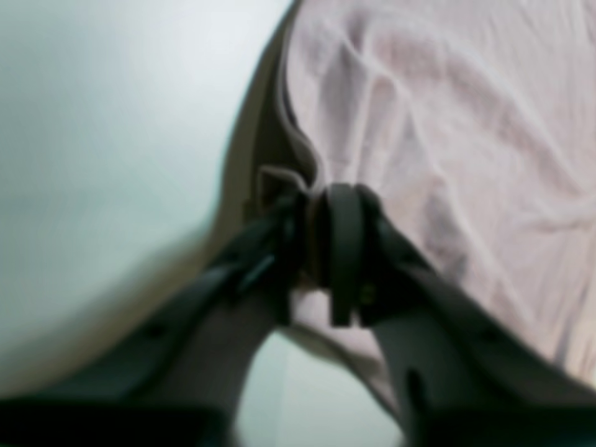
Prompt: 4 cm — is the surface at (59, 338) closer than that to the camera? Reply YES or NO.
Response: NO.

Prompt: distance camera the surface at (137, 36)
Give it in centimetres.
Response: Approx. 11.1 cm.

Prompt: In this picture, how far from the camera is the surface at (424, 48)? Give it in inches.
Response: Approx. 6.7 in.

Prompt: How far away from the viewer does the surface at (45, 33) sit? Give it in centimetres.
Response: Approx. 10.0 cm.

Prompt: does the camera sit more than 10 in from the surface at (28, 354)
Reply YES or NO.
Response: NO.

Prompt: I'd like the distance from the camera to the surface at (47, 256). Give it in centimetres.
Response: Approx. 10.4 cm.

